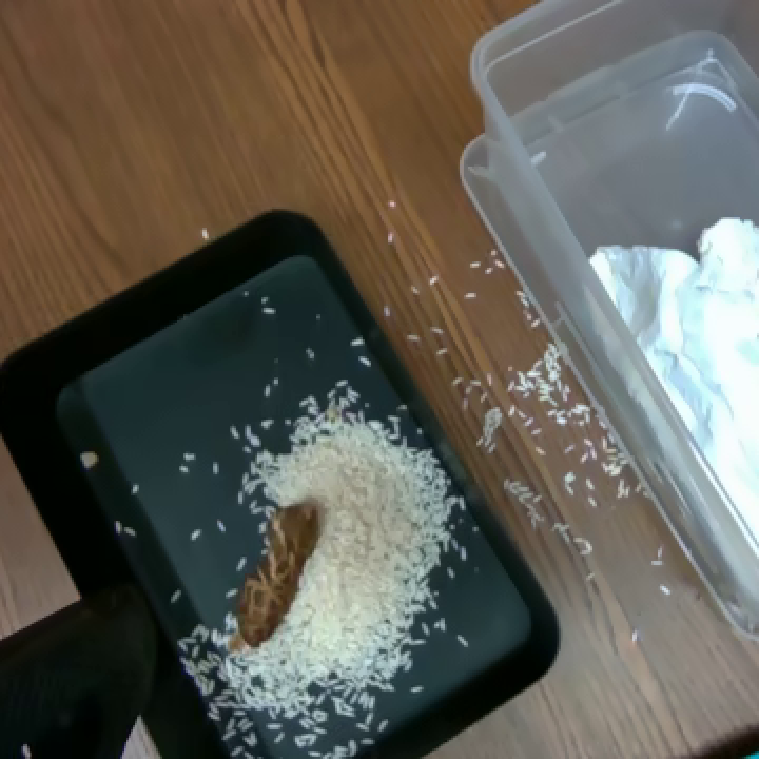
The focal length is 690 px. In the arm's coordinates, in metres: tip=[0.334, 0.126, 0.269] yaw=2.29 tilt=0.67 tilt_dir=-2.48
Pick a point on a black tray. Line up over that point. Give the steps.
Black tray: pixel (131, 388)
Going straight down, the gripper lands at: (455, 553)
Error right in the image ~ -0.180 m
Error up in the image ~ 0.086 m
Image right, in the arm's axes = (cos(yaw), sin(yaw)) = (cos(2.29), sin(2.29)) = (-0.659, 0.752)
Image up, in the arm's axes = (-sin(yaw), cos(yaw)) = (-0.752, -0.659)
Move = error right * image right + error up * image up = -0.180 * (-0.659, 0.752) + 0.086 * (-0.752, -0.659) = (0.054, -0.192) m
New position = tip + move = (0.334, 0.126) + (0.054, -0.192) = (0.388, -0.066) m
Distance to move = sqrt(0.054**2 + (-0.192)**2) = 0.199 m
Already lined up (within 0.02 m)? 0.199 >= 0.02, so no
